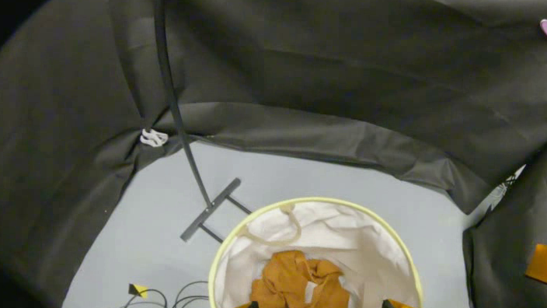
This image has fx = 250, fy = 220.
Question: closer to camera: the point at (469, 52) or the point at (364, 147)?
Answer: The point at (469, 52)

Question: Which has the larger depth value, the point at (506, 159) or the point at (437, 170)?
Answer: The point at (437, 170)

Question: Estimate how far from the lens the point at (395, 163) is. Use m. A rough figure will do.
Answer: 0.96 metres

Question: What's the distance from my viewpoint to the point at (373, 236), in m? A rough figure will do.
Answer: 0.41 metres

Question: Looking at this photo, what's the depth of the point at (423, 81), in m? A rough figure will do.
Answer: 0.63 metres

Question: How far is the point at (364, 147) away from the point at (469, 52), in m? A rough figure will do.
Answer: 0.60 metres

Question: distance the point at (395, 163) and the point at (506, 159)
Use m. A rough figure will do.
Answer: 0.49 metres

